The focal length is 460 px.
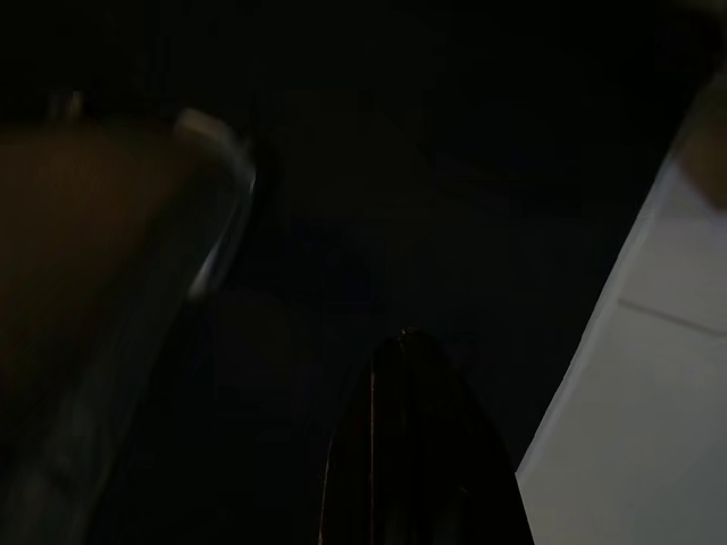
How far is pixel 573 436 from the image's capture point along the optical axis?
706 millimetres

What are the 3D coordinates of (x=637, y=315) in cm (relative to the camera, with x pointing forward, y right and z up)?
(69.3, 41.2, -7.7)

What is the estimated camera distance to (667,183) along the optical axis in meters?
0.654

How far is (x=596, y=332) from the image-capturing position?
685 mm

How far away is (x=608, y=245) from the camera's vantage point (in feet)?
2.168

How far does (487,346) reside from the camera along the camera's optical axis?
678 millimetres

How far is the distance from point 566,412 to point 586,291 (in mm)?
189

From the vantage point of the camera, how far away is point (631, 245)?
2.197ft

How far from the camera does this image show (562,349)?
0.691 m

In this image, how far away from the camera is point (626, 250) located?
2.200 ft

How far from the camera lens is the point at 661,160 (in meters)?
0.644

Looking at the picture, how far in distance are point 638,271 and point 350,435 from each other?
725 millimetres

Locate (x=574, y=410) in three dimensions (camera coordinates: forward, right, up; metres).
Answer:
(0.697, 0.318, -0.223)

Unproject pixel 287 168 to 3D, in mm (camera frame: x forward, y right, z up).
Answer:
(585, -98, 121)
